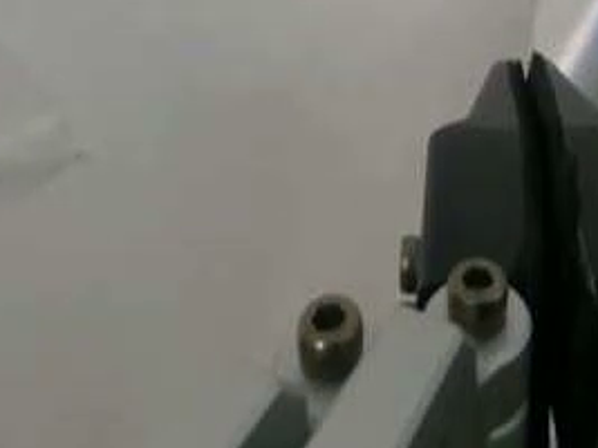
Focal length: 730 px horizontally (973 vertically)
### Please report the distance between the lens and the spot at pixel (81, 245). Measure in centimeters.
36.2 cm

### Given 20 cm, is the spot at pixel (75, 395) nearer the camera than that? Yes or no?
no

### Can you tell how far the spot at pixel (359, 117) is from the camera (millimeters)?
345 mm

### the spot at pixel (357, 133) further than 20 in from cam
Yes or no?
no

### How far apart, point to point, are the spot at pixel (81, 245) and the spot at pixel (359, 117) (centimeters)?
13.3 cm

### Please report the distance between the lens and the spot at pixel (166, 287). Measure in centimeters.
37.5 cm

